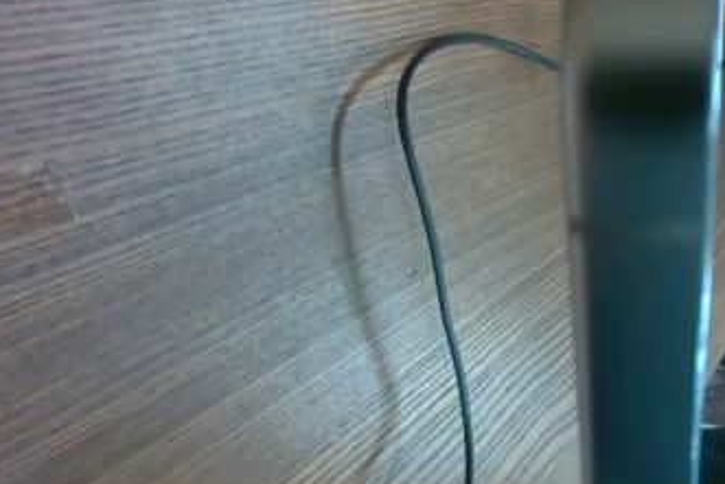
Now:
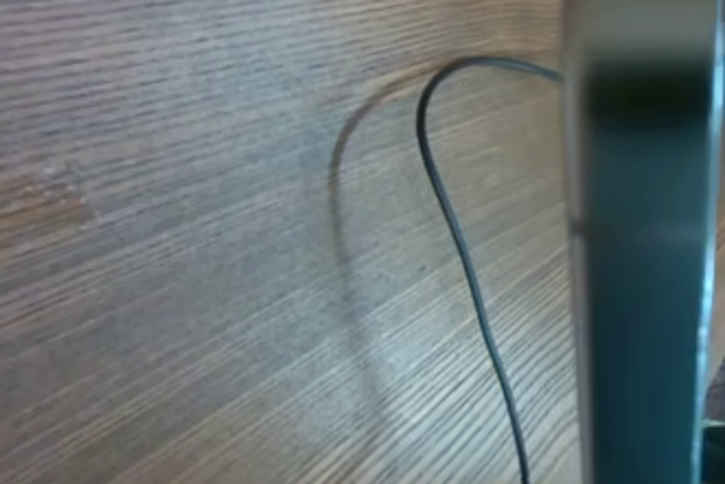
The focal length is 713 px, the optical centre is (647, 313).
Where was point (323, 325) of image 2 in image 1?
[309, 329]
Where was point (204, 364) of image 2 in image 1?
[185, 369]
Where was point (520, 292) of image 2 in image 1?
[512, 298]
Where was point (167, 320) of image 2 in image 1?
[147, 324]
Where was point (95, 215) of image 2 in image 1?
[73, 215]
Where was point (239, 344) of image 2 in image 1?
[222, 349]
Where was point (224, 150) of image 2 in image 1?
[211, 149]
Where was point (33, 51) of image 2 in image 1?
[12, 45]
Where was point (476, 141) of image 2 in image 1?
[472, 144]
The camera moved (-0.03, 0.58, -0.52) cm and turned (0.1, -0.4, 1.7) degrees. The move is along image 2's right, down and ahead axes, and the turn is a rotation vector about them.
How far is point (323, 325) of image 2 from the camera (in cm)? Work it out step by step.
Match in image 1: (309, 329)
Lens distortion: small
Without the rotation = (309, 329) rotated by (-0.1, 0.4, -1.7) degrees = (316, 340)
Parallax in y = 340 - 325 = 15 px
Pixels from centre = 340 - 313 = 27 px
Depth = (focal length · move down - pixels from centre · move ahead) / parallax = (713 · 0.58 - 27 · (-0.52)) / 15 = (413.54 - (-14.04)) / 15 = 427.58 / 15 = 28.5 cm
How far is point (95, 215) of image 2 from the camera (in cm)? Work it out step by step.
Match in image 1: (73, 215)
Lens distortion: too large to triangulate
Depth ≈ 20.3 cm
